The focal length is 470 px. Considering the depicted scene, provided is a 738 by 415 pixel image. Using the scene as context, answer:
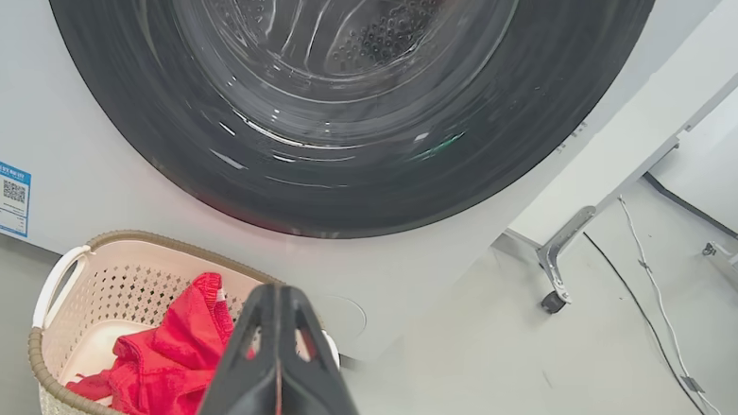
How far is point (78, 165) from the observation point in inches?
18.18

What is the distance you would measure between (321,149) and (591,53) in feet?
0.759

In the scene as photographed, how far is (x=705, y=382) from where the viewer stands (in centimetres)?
140.9

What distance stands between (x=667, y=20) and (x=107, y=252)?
1.803ft

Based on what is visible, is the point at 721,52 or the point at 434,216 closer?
the point at 434,216

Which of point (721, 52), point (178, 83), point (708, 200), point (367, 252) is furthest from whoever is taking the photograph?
point (708, 200)

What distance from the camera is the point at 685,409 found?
1213mm

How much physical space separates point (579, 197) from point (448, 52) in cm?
87.6

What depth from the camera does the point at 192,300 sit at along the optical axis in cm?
46.7

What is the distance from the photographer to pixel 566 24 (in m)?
0.389

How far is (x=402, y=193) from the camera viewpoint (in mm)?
456

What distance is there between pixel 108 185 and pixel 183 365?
0.697 feet

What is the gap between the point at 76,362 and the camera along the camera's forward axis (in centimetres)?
44.1

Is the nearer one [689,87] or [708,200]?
[689,87]

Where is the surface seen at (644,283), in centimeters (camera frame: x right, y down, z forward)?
(94.1, 26.4, 177.0)

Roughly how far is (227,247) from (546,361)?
0.770 metres

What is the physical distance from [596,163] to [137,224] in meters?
1.013

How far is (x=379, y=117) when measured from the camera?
0.482 m

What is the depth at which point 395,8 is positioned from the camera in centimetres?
43.6

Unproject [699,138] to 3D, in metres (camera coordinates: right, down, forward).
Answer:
(2.100, -0.438, 3.349)

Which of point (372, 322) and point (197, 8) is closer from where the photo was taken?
point (197, 8)

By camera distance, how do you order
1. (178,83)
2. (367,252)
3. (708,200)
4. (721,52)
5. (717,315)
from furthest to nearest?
(708,200) > (717,315) > (721,52) > (367,252) > (178,83)

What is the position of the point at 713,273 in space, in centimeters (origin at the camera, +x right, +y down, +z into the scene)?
(160.5, 31.5, 244.2)
